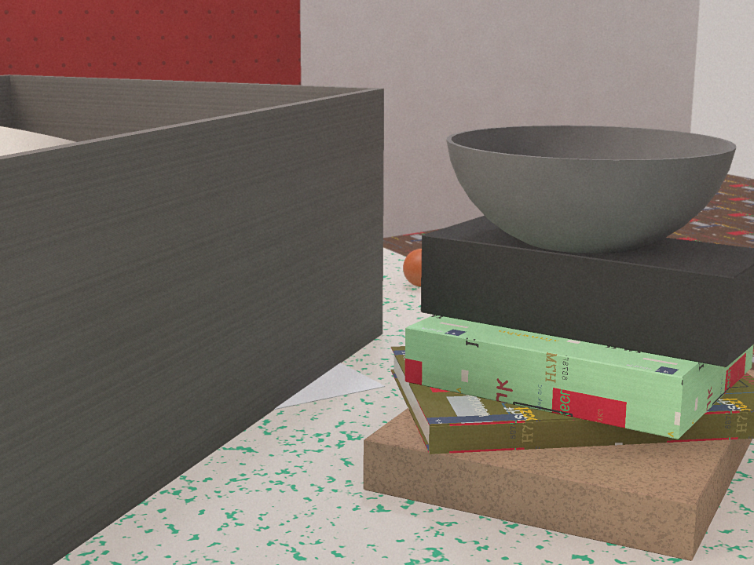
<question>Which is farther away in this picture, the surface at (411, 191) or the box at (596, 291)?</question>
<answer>surface at (411, 191)</answer>
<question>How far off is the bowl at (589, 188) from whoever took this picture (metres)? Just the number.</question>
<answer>0.644</answer>
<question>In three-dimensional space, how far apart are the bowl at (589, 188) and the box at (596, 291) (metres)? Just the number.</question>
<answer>0.076</answer>
